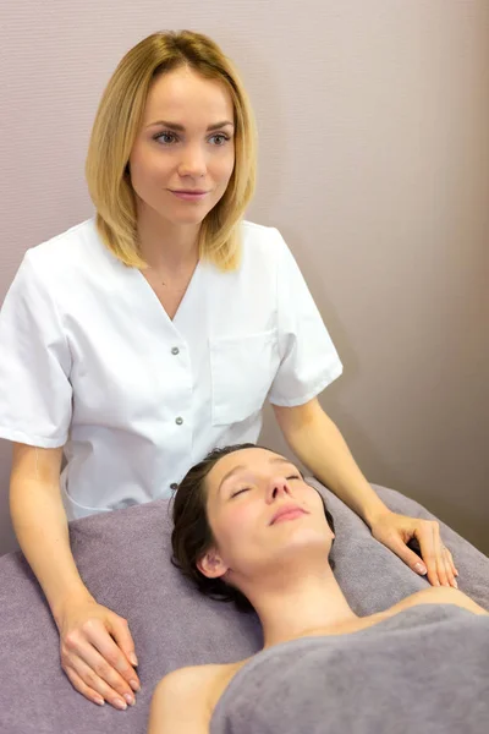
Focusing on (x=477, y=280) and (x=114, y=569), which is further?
(x=477, y=280)

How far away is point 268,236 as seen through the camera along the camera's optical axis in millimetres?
1703

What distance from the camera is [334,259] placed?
6.98 ft

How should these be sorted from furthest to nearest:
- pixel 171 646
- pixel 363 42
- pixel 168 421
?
1. pixel 363 42
2. pixel 168 421
3. pixel 171 646

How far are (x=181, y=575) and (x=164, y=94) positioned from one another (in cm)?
76

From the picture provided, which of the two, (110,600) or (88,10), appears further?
(88,10)

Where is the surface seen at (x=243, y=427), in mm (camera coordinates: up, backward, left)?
(-117, -1745, 1)

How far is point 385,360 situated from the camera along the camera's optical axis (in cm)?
229

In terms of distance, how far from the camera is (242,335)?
1.65 metres

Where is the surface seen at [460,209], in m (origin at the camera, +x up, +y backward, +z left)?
(0.38, -2.20, -0.53)

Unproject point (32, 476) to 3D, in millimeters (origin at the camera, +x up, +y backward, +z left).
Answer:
(-183, -1505, 354)

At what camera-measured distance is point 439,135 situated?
2.10m

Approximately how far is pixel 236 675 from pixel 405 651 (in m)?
0.22

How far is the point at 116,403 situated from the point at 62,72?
672 millimetres

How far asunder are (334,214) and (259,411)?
562 mm

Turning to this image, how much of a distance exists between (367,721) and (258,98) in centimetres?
130

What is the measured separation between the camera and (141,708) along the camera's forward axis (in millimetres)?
1260

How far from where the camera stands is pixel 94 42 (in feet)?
5.71

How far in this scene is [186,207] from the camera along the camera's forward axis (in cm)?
145

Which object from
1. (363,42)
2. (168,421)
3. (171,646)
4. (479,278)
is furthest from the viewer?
(479,278)

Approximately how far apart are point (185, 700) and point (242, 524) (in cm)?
29

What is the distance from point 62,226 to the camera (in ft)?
6.16

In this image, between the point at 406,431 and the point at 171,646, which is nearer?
the point at 171,646
